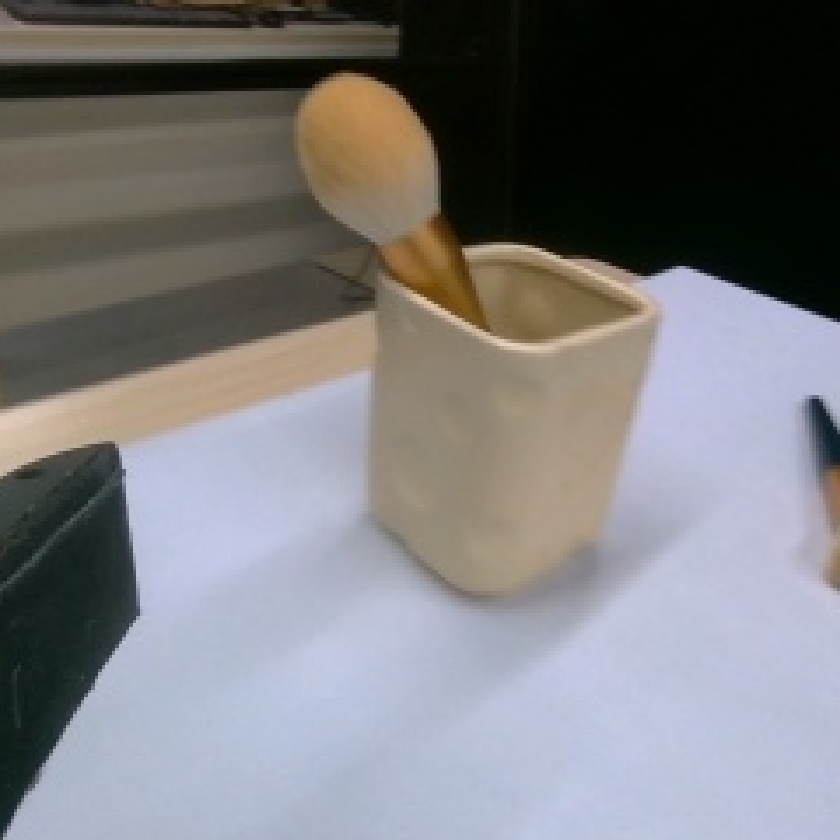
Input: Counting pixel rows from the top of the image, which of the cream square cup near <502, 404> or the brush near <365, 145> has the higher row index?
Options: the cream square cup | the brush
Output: the cream square cup
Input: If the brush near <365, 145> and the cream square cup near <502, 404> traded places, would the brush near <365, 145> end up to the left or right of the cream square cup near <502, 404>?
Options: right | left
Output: right
